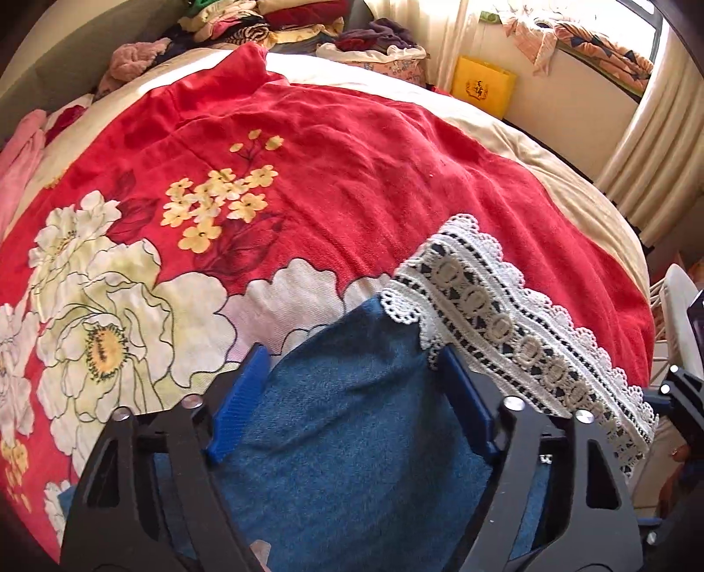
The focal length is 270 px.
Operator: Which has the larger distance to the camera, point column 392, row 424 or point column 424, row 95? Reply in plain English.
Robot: Point column 424, row 95 is the farther one.
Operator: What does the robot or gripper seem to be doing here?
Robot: It seems to be handling or folding a piece of clothing laid out on a bed.
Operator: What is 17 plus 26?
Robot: 17 plus 26 is 43.
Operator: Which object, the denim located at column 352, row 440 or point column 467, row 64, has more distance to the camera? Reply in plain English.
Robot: Looks like point column 467, row 64.
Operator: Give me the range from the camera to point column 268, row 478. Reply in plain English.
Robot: I'd estimate 3.0 inches.
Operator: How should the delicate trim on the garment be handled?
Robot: Grip it gently and avoid pulling on its openwork, so it doesn't snag or tear.
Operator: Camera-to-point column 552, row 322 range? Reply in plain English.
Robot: The camera is 4.0 inches from point column 552, row 322.
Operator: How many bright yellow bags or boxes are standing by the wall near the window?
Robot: There is one.
